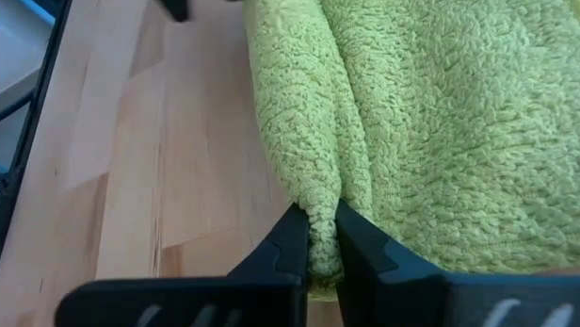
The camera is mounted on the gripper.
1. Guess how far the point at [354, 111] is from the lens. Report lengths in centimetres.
11.2 cm.
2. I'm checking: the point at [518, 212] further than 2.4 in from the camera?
Yes.
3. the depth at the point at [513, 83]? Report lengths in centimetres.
10.1 cm.
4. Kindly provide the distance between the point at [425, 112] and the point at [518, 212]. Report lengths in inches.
1.7 in.
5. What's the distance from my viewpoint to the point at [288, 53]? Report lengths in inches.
4.3 in.
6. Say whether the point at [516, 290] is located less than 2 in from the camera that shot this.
Yes.
